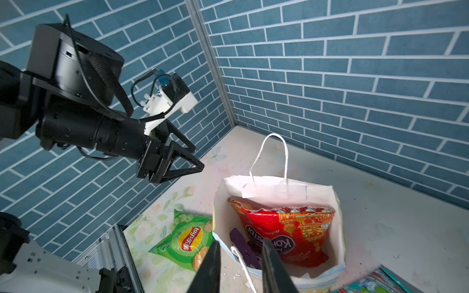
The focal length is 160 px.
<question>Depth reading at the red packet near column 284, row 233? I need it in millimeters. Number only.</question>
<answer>356</answer>
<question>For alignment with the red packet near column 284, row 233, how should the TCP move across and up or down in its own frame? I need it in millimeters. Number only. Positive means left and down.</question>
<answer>-101, 218</answer>
